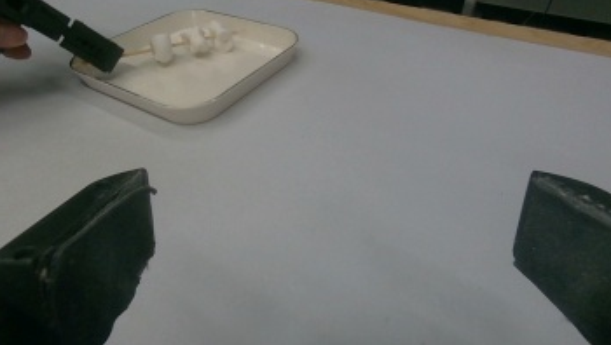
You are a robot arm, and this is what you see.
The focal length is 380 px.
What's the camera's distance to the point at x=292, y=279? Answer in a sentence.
The distance between the lens and the point at x=292, y=279 is 17.3 cm.
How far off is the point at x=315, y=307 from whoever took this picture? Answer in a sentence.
From where the picture was taken, the point at x=315, y=307 is about 16.4 cm away.
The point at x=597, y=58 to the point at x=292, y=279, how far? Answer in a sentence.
Between the point at x=597, y=58 and the point at x=292, y=279, the distance is 33.8 cm.
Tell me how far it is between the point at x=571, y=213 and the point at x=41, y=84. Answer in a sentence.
From the point at x=571, y=213 to the point at x=41, y=84 it is 36.6 cm.
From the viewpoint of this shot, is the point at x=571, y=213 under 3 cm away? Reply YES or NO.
NO
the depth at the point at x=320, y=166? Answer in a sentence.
The distance from the camera to the point at x=320, y=166 comes out to 23.0 cm.
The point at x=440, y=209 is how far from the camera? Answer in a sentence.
As far as I can tell, the point at x=440, y=209 is 20.4 cm from the camera.
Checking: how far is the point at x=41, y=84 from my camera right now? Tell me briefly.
The camera depth at the point at x=41, y=84 is 30.6 cm.
